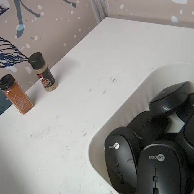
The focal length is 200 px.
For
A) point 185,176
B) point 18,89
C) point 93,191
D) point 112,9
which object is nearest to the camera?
point 185,176

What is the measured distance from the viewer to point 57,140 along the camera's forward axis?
0.444 meters

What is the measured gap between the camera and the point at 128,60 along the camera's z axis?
54.4 cm

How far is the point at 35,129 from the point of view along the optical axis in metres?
0.489

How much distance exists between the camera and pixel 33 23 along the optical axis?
62.4 cm

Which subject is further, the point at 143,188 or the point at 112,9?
the point at 112,9

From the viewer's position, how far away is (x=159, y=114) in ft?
1.156

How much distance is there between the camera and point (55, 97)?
0.545 meters

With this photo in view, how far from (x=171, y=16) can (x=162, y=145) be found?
436 millimetres

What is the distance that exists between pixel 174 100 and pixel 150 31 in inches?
12.04

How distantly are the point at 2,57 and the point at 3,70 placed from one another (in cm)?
4.0

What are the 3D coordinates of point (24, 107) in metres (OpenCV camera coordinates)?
(-0.204, 0.027, 0.531)

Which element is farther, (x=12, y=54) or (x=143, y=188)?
(x=12, y=54)

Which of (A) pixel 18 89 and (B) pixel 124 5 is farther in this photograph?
(B) pixel 124 5

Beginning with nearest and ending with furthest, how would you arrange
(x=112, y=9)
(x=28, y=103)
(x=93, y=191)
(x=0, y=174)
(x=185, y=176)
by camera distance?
(x=185, y=176) < (x=93, y=191) < (x=0, y=174) < (x=28, y=103) < (x=112, y=9)

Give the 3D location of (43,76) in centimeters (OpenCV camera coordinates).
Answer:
(-15.1, -5.1, 53.0)

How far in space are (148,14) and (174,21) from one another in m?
0.084

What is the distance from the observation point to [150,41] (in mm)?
566

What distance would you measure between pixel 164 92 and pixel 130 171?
13.9cm

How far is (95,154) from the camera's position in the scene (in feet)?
1.110

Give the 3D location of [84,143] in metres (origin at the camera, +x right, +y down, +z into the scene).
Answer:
(-0.029, 0.091, 0.420)

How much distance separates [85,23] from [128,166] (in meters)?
0.583

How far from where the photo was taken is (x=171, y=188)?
10.44 inches
